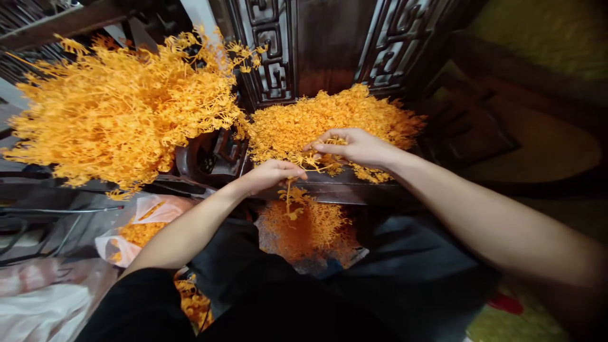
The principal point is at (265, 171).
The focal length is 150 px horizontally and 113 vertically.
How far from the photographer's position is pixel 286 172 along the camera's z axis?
0.26m

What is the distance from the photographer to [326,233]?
1.667 ft

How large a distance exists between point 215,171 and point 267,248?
65.3 centimetres

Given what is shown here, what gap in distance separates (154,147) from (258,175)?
193 mm

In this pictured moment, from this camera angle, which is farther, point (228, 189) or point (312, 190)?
point (312, 190)

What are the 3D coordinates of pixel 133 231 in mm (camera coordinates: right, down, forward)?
(-502, 304, 565)

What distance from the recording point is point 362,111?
17.26 inches

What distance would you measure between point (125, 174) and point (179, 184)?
438 millimetres

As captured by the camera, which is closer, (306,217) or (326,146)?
(326,146)

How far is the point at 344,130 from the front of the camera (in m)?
0.26

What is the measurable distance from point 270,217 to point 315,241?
0.22 meters

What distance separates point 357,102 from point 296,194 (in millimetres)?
404

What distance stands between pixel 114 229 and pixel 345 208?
0.93 metres

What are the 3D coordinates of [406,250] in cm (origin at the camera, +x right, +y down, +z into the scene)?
(24.5, 18.2, 26.0)

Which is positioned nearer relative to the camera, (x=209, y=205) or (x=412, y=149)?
(x=209, y=205)

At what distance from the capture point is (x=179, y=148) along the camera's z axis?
0.952ft

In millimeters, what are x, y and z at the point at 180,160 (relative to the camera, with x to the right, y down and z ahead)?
(-168, -26, 293)

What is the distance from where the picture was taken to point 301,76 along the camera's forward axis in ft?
1.59

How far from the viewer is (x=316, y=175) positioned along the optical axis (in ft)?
1.84

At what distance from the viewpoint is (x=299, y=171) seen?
282mm

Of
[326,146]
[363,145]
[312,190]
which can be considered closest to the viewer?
[363,145]

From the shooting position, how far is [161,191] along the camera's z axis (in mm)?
881

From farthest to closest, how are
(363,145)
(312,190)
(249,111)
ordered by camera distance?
1. (249,111)
2. (312,190)
3. (363,145)
